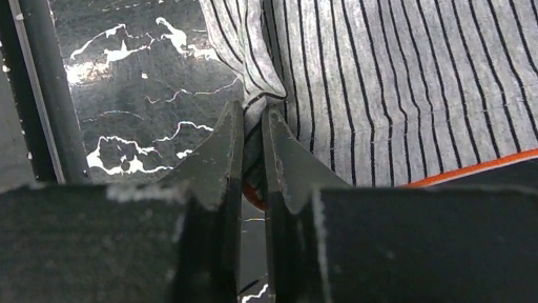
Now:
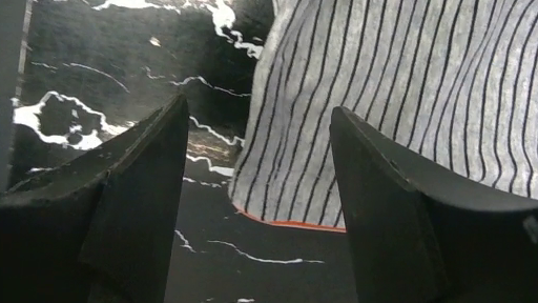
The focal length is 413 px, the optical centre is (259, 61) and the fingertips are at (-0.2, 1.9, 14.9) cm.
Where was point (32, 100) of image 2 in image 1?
[93, 147]
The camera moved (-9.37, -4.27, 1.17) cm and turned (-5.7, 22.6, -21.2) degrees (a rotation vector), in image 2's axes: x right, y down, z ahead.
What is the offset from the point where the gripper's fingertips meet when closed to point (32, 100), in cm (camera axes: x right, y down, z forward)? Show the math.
Match in image 1: (93, 147)
Lens distortion: small
With the camera's turn undone = (93, 147) rotated by (5.7, -22.6, 21.2) degrees = (-161, 4)
Shift in x = -161 - 32 = -193 px
Pixels from centre = -161 - 259 = -420 px
Depth = (focal length * move right - pixels from centre * move ahead) / shift = (413 * (-9.37) - (-420) * 1.17) / (-193) = (-3869.81 - (-491.4)) / (-193) = -3378.41 / (-193) = 17.5 cm
Right of the camera = (x - centre x) * depth / focal length = (32 - 259) * 17.5 / 413 = -9.6 cm
Down from the camera = (y - centre y) * depth / focal length = (100 - 61) * 17.5 / 413 = 1.7 cm
Offset = (right, down, depth) - fingertips = (-9.6, 1.7, 17.5) - (-0.2, 1.9, 14.9) = (-9.4, -0.2, 2.6) cm
If I closed now, would that point be between the fingertips? no
